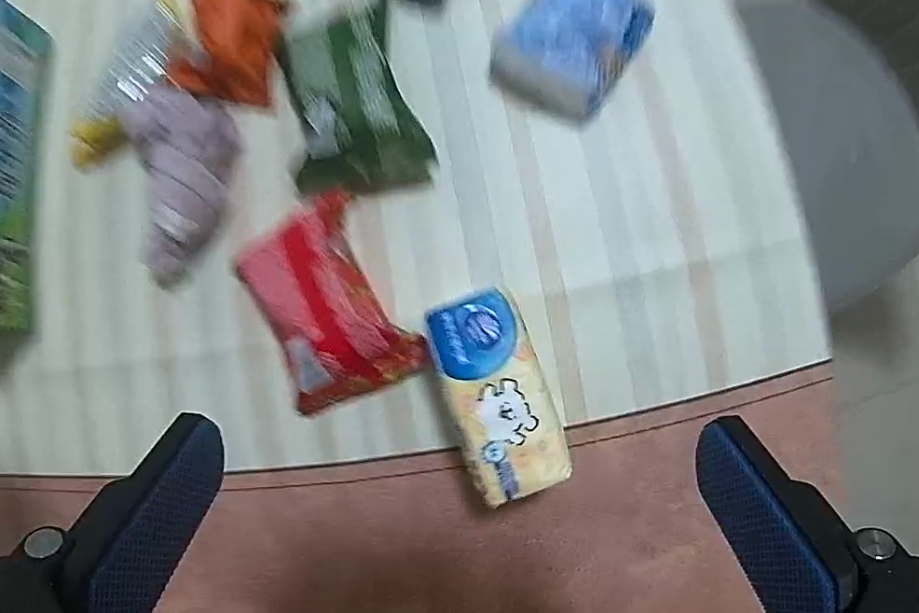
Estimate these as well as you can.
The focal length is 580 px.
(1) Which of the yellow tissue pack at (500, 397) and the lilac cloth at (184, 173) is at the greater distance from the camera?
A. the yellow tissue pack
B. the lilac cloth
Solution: B.
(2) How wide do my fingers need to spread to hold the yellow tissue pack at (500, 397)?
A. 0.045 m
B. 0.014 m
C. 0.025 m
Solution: A.
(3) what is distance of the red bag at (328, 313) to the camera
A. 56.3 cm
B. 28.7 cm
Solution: B.
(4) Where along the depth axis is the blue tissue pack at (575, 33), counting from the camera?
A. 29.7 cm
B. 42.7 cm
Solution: A.
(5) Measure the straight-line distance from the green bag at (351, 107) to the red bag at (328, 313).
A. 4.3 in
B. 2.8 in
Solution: A.
